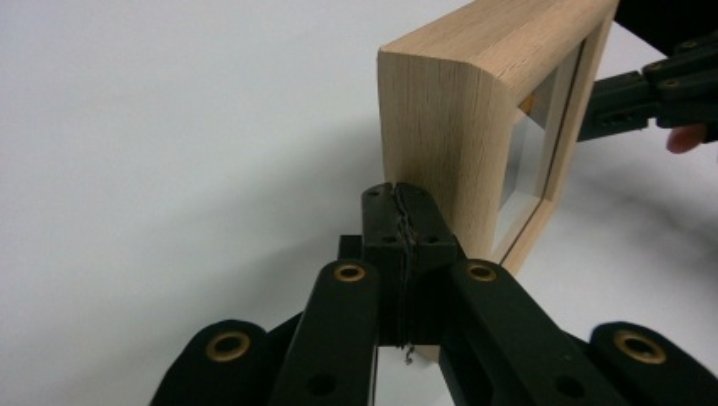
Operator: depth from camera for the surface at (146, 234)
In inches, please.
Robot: ~6.3 inches
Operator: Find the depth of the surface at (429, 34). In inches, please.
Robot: ~3.7 inches
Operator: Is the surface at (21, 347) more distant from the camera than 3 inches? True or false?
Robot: true
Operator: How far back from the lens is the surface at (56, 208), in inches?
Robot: ~6.2 inches
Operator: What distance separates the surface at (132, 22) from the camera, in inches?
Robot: ~9.6 inches
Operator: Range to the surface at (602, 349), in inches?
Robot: ~2.2 inches
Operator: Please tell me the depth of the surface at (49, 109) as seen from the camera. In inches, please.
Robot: ~7.4 inches
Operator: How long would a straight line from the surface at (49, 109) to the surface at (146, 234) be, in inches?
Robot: ~3.7 inches
